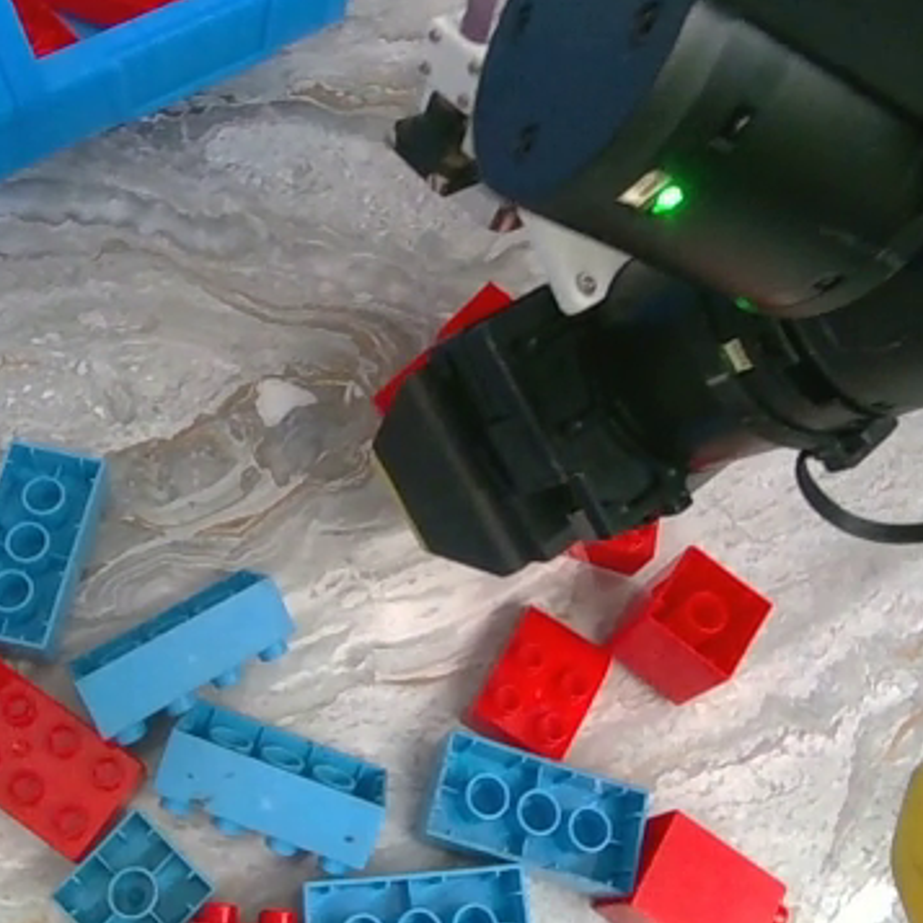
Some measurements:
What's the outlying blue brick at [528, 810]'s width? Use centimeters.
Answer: 3 cm wide.
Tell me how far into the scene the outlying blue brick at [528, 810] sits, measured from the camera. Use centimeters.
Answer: About 31 cm from the camera.
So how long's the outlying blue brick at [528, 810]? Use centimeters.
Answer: My estimate is 6 cm.
